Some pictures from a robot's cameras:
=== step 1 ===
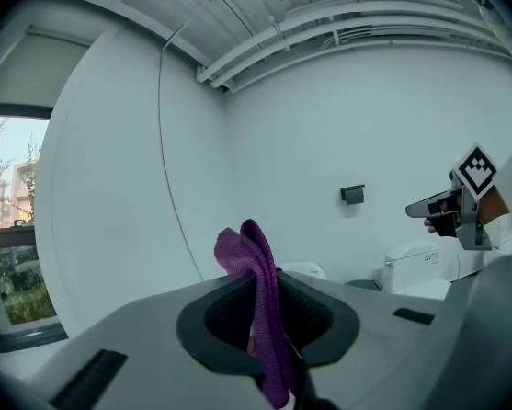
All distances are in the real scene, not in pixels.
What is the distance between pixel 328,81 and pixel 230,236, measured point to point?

173.0 centimetres

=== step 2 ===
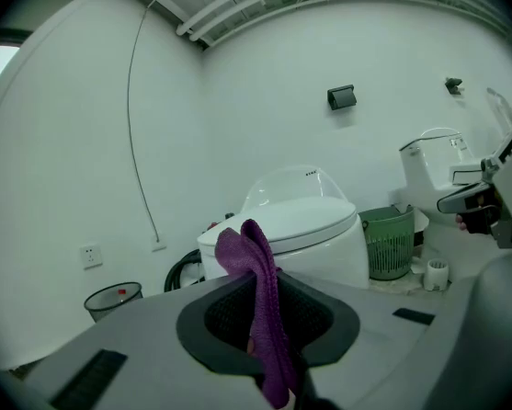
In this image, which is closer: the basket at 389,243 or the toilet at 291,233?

The toilet

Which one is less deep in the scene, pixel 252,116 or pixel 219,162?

Pixel 252,116

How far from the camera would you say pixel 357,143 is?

73.7 centimetres

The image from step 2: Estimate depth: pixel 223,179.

117.9 centimetres

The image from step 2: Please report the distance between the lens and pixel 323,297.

6.0 centimetres

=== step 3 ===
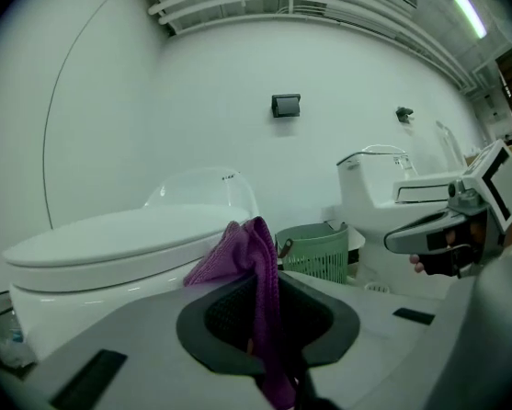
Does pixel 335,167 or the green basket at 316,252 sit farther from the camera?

Pixel 335,167

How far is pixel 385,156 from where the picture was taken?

48.0 centimetres

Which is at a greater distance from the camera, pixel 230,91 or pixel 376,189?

Pixel 230,91

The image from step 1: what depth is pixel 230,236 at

11.7 centimetres

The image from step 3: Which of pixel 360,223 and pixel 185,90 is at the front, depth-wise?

Pixel 360,223

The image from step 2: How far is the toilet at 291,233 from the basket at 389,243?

64.7 centimetres

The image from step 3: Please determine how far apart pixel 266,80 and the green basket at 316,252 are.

119.4 centimetres

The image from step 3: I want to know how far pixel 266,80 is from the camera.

84.2 centimetres

